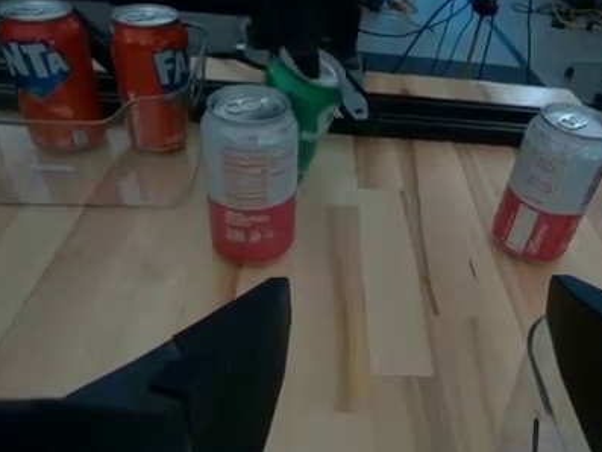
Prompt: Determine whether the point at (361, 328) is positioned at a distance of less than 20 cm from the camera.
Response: No

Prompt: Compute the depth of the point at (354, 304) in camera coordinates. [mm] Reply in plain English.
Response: The point at (354, 304) appears at a camera distance of 358 mm.

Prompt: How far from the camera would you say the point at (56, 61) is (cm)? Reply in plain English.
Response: Measured from the camera, the point at (56, 61) is 43 cm away.

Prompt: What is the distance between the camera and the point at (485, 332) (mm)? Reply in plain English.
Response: Relative to the camera, the point at (485, 332) sits at a depth of 341 mm.

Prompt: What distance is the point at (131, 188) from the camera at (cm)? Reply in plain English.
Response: The camera is separated from the point at (131, 188) by 45 cm.

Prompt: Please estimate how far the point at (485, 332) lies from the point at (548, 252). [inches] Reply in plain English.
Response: distance from the point at (485, 332) to the point at (548, 252) is roughly 4 in

